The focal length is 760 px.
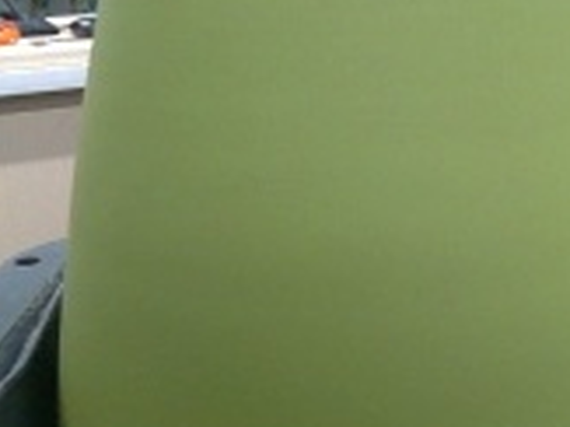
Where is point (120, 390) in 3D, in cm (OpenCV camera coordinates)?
(-1.4, 1.6, 6.7)

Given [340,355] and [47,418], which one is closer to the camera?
[340,355]

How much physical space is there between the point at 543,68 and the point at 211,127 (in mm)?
28

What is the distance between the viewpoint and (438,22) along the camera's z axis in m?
0.061

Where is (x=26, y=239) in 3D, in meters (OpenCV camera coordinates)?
(-0.473, 0.048, 1.393)

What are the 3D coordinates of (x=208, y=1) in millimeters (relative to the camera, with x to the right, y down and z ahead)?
(-6, -17, 62)

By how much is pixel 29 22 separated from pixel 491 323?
5.205ft

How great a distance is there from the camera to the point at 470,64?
0.062m

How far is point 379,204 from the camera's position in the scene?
0.199 feet

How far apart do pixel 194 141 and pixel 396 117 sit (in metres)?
0.017

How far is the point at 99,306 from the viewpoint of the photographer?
68 mm

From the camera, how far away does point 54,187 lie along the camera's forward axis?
4.530 feet

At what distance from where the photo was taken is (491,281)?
0.201 feet

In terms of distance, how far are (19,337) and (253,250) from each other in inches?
1.28

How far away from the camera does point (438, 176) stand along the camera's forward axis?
0.200ft

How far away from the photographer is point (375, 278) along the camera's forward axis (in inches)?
2.38

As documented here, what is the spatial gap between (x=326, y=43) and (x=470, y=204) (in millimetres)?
17

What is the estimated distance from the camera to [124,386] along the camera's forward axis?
6.7 cm

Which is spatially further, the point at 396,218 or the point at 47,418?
the point at 47,418
